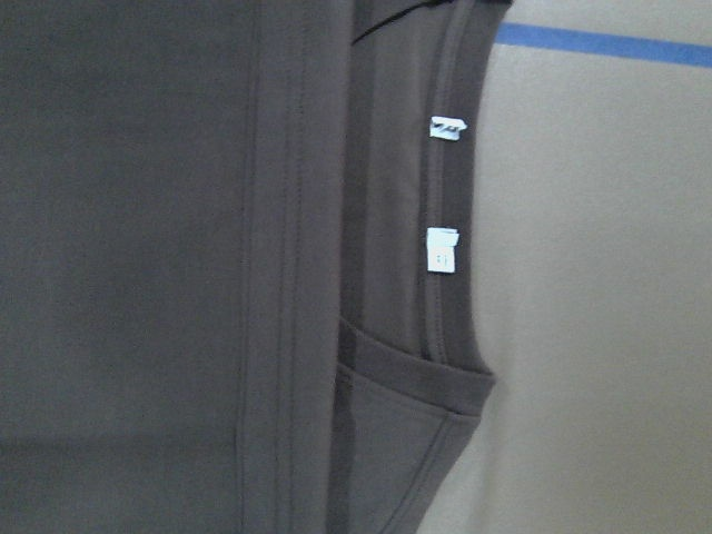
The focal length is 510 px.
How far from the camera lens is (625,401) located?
22.7cm

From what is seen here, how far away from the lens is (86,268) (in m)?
0.215

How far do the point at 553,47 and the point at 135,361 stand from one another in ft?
0.751

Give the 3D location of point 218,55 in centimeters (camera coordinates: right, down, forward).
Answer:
(-6.0, -9.0, 22.1)

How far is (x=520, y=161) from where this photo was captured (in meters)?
0.229

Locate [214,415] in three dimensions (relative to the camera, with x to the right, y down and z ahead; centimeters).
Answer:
(-6.0, 6.3, 21.5)

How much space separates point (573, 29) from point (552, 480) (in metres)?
0.201

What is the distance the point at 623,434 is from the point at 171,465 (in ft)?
0.639

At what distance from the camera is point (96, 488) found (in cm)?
21.0

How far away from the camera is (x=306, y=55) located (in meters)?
0.222

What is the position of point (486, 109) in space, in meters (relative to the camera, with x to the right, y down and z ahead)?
(0.058, -0.069, 0.229)

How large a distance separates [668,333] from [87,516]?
26.0 centimetres

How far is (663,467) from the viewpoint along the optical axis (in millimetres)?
227

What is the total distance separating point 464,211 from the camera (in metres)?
0.225

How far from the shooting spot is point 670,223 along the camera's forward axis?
0.760 ft

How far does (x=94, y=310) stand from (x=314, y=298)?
0.301 feet

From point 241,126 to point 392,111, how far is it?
2.56 inches

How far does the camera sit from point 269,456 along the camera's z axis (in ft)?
0.699
